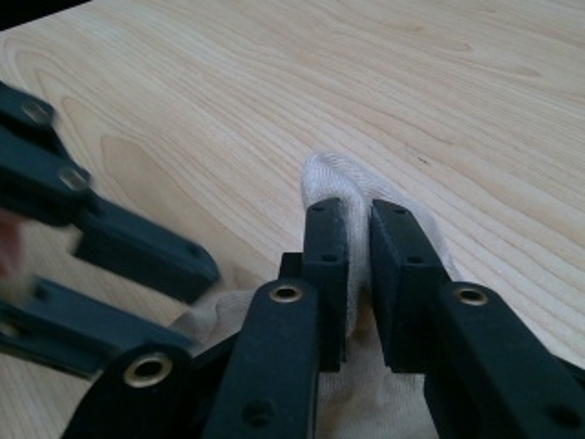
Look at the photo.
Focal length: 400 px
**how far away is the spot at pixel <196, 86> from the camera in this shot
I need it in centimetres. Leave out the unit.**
26.4

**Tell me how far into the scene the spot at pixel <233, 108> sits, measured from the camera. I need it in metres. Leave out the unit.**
0.244

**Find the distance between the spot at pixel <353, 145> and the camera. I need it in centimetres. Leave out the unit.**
21.2

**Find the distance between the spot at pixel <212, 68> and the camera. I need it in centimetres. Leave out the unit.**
27.7

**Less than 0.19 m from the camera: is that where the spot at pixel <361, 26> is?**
no

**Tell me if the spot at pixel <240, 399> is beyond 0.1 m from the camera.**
no

